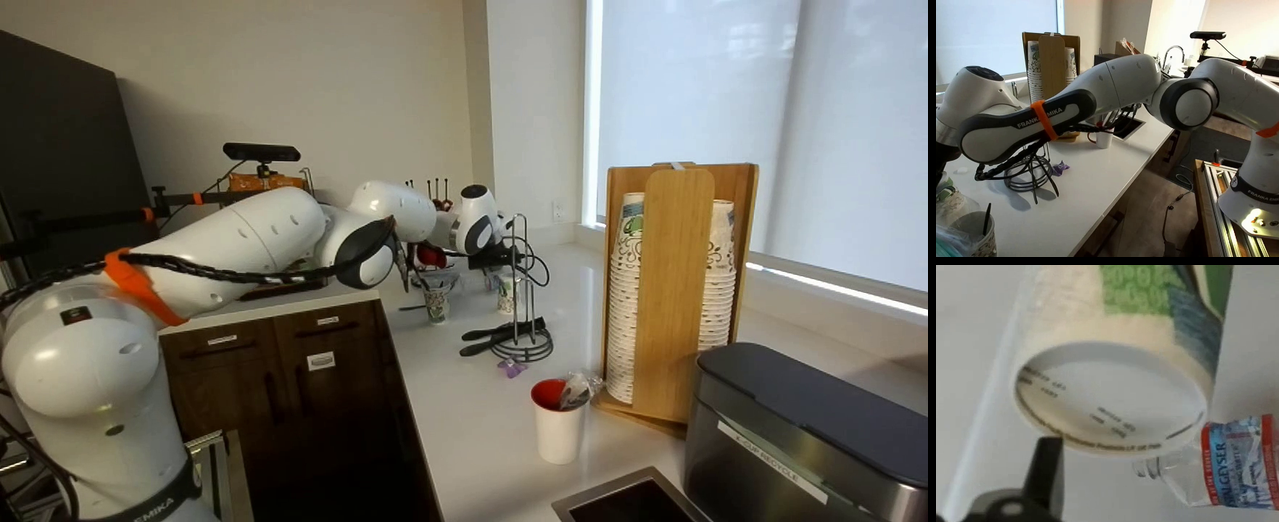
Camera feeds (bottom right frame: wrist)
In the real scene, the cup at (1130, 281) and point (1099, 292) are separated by 0.009 m, point to point.
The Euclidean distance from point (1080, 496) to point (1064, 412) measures 0.309 m.
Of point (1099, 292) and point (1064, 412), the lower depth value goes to point (1099, 292).
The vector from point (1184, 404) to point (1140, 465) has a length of 0.205 m.
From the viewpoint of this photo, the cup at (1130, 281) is 0.145 m away.
